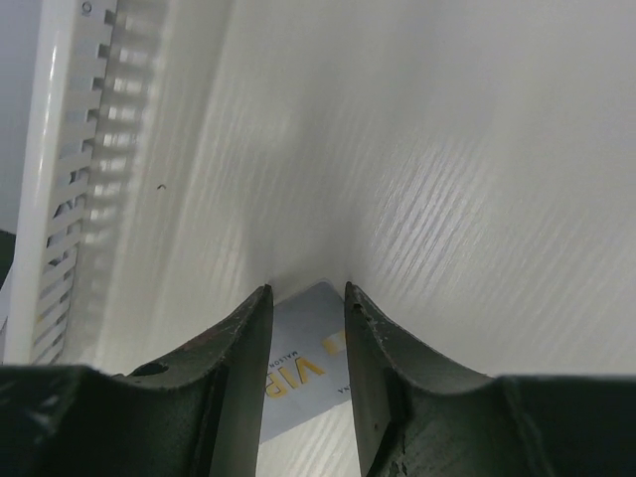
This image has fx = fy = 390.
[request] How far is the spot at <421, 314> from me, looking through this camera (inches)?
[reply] ~6.0 inches.
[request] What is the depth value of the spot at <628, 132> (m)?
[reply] ~0.129 metres.
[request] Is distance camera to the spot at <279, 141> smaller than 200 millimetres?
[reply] Yes.
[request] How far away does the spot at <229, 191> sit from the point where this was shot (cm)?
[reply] ~13.7 centimetres.
